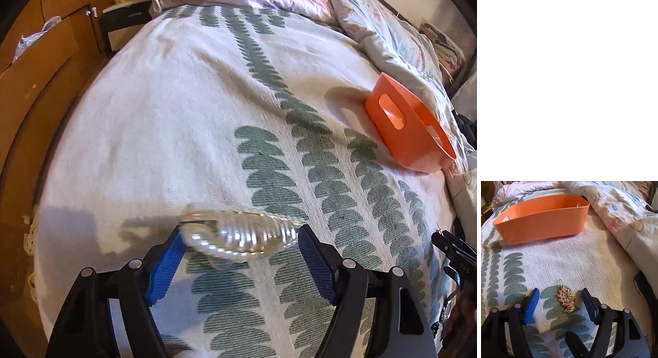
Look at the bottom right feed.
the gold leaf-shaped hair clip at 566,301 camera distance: 4 inches
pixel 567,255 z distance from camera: 6 inches
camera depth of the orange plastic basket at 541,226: 5 inches
